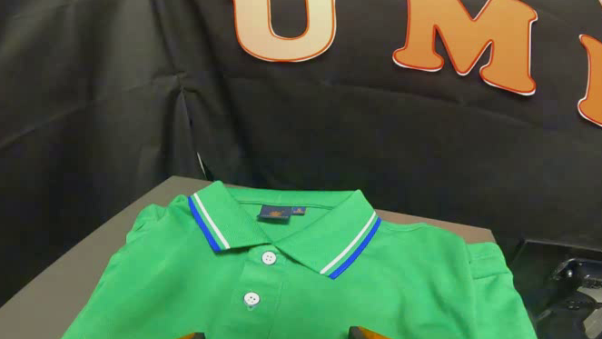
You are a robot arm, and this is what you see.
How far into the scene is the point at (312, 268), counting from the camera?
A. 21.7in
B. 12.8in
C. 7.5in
C.
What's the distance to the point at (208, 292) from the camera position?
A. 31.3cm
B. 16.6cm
B.
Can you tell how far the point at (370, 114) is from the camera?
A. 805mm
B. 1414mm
A.
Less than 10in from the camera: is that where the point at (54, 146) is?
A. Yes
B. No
B.
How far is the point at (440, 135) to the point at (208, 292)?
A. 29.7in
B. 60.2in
A.
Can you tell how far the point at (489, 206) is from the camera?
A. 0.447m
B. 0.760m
B.
